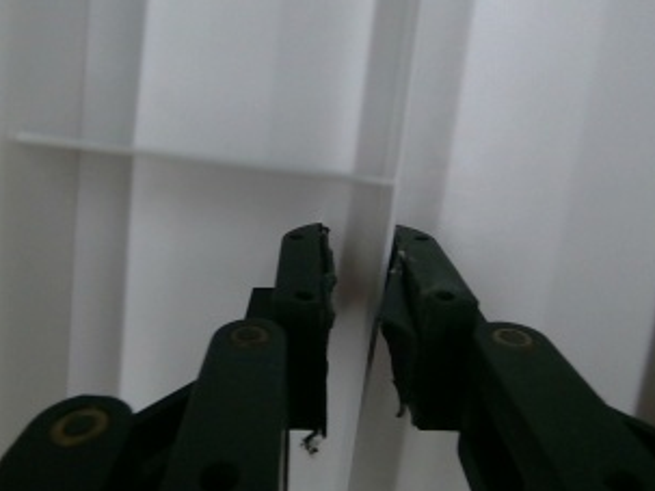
Question: From the camera's point of view, is point (563, 256) or point (418, 271) farther away?
Answer: It's point (563, 256).

Question: If you measured straight from point (511, 262) to point (178, 308) with a ruler, what would you get?
Answer: roughly 4.4 inches

Question: Estimate depth: point (513, 184).
Answer: About 5.6 inches.

Question: Estimate depth: point (178, 308).
Answer: I'd say 6.3 inches.

Question: At what distance from the camera does point (550, 438) appear?
Answer: About 2.2 inches from the camera.

Question: How far off is point (437, 264) from whoever took this picture?
Answer: Around 3.8 inches.

Question: Need depth of point (511, 262) from the camera.
Answer: I'd estimate 6.0 inches.

